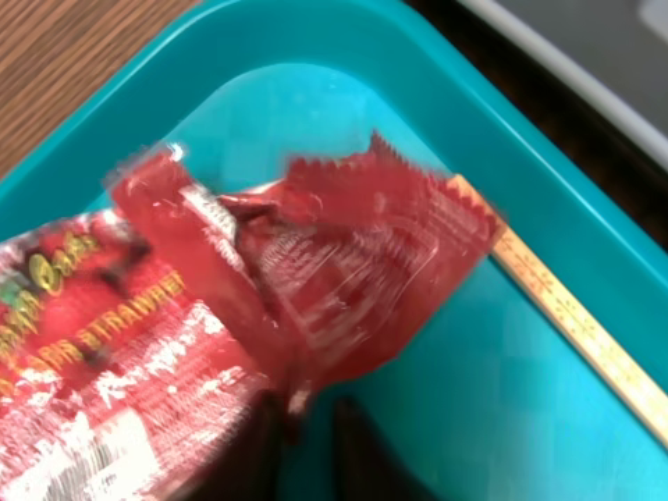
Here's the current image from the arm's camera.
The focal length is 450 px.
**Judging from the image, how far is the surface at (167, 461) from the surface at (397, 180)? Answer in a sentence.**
The segment joining the surface at (167, 461) and the surface at (397, 180) has a length of 7.5 centimeters.

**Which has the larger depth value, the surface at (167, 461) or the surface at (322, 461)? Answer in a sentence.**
For the surface at (167, 461) versus the surface at (322, 461), the deeper object is the surface at (322, 461).

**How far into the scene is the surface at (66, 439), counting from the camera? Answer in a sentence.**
From where the picture was taken, the surface at (66, 439) is about 8.4 centimeters away.

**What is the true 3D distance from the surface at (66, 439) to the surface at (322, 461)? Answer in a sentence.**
The distance separating the surface at (66, 439) and the surface at (322, 461) is roughly 5.9 centimeters.

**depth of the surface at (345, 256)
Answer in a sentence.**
The surface at (345, 256) has a depth from the camera of 9.4 centimeters.

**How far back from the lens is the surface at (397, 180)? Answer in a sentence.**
The surface at (397, 180) has a depth from the camera of 10.2 centimeters.

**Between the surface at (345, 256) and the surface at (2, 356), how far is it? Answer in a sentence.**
The straight-line distance between the surface at (2, 356) and the surface at (345, 256) is 7.2 centimeters.

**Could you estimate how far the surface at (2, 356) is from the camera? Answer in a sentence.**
Seen from the camera, the surface at (2, 356) lies at a depth of 8.6 centimeters.

